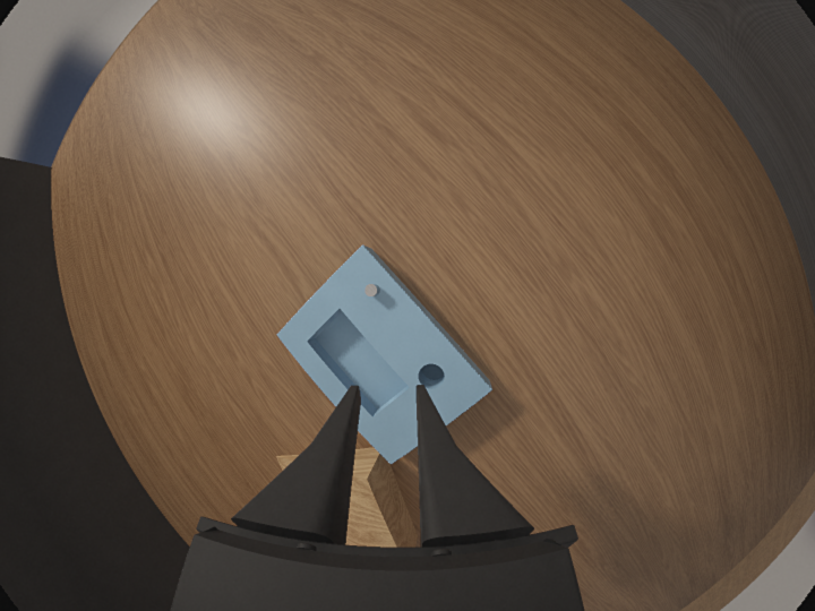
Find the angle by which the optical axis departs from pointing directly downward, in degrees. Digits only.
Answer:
10
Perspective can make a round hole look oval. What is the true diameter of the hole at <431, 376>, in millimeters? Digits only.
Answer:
18
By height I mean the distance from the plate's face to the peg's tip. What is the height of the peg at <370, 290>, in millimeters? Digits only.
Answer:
8
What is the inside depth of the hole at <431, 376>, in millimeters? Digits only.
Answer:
21
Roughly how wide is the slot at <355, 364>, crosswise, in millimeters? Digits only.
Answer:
38
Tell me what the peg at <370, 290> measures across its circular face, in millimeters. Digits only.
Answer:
8
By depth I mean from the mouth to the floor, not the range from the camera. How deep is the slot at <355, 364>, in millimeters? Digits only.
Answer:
15
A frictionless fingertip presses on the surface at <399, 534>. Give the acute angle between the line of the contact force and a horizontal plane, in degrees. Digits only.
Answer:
1
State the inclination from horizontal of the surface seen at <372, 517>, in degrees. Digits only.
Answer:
24
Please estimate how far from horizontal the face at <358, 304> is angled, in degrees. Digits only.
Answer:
0
